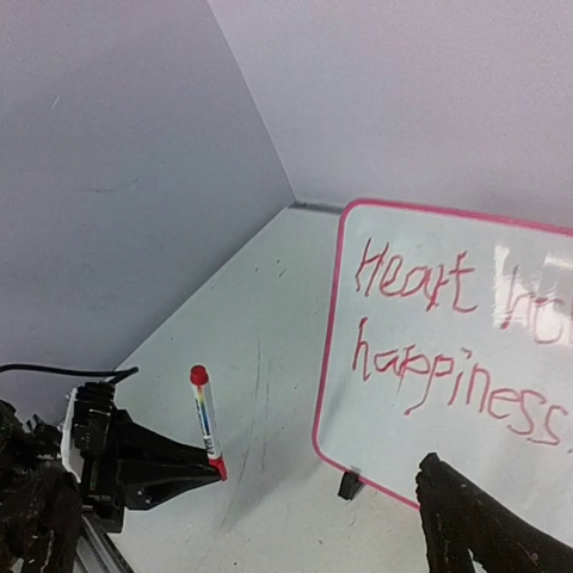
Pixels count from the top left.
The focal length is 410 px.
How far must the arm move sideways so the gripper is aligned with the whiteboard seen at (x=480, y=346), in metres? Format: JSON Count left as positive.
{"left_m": -0.184}
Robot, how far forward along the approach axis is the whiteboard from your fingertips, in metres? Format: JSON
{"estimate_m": 0.173}
